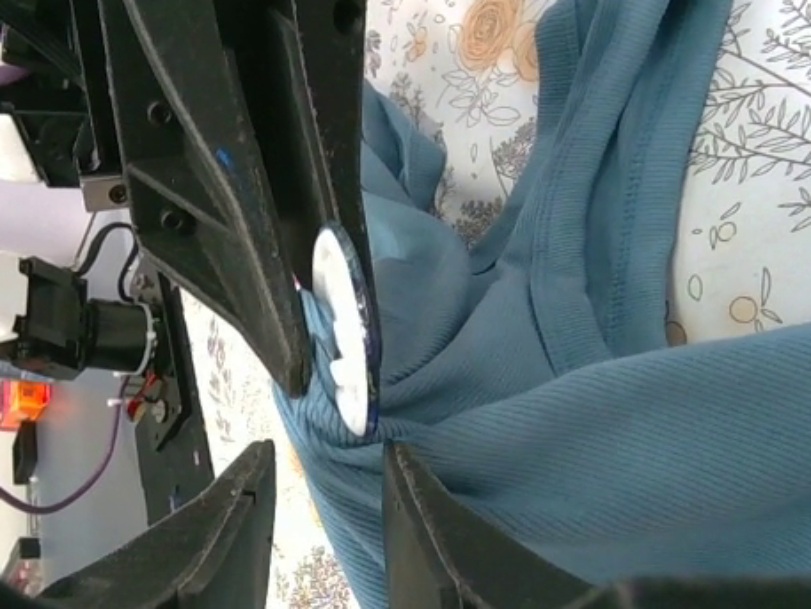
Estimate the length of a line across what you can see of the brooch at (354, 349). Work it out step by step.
Physical size ≈ 4.4 cm
Endpoints: (328, 224), (371, 431)
Size in pixels = √((371 − 328)² + (431 − 224)²) = 211 px
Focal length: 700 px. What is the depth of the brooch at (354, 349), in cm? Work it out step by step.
Depth = focal length × physical size / size in pixels = 700 × 4.4 / 211 = 14.6 cm
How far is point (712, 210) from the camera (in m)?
0.226
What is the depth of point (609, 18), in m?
0.244
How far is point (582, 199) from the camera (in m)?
0.260
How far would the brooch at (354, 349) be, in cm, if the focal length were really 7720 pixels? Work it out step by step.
Depth = focal length × physical size / size in pixels = 7720 × 4.4 / 211 = 161.0 cm
